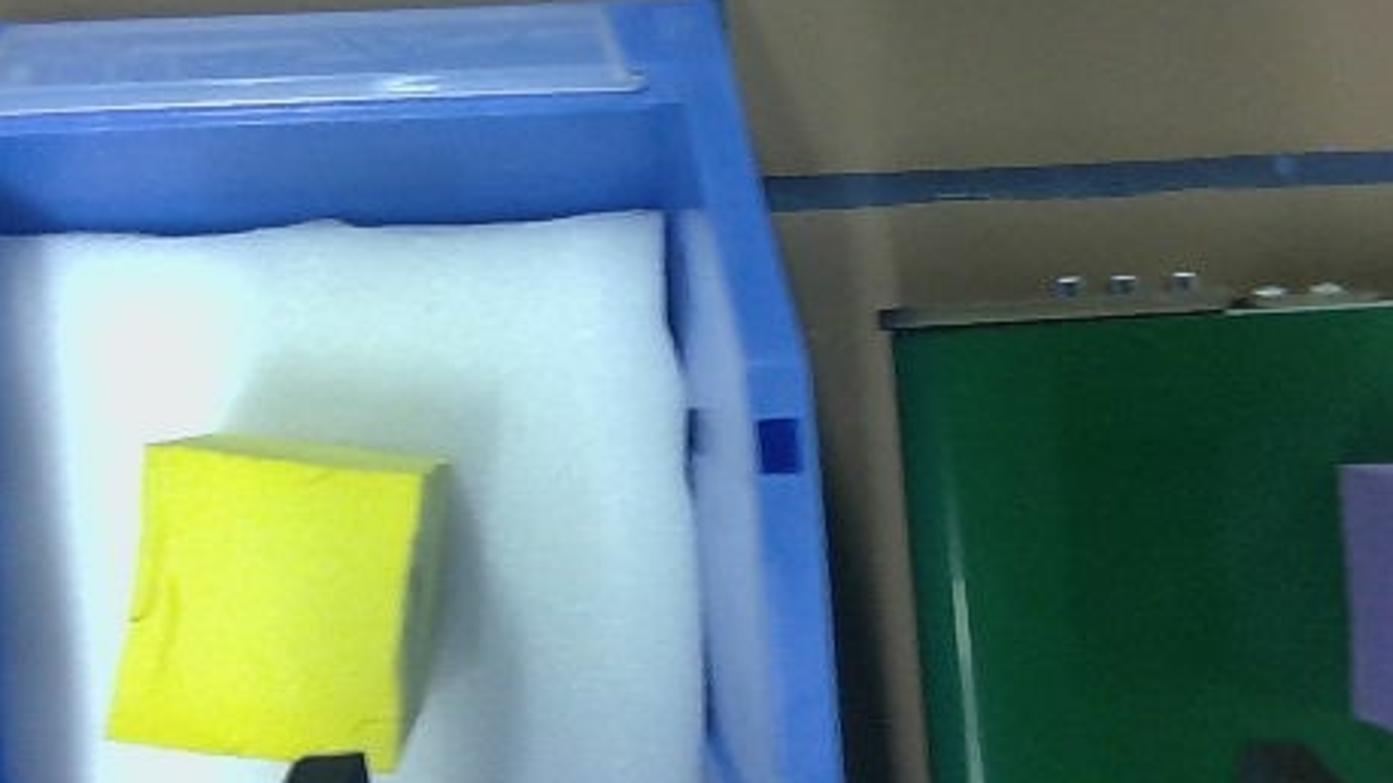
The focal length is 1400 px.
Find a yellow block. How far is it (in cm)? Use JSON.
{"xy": [286, 581], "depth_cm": 28.8}
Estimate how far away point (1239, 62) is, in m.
0.409
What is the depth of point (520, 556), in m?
0.352
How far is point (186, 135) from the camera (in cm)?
32.3
